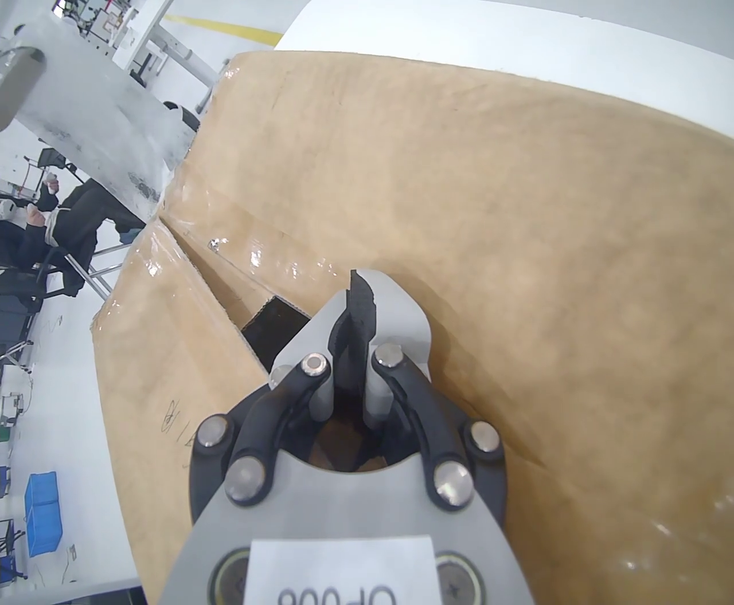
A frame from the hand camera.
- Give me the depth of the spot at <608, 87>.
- Looks like 0.190 m.
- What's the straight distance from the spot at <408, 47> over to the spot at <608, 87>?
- They're about 0.221 m apart.
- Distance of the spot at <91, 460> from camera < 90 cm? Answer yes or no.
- no
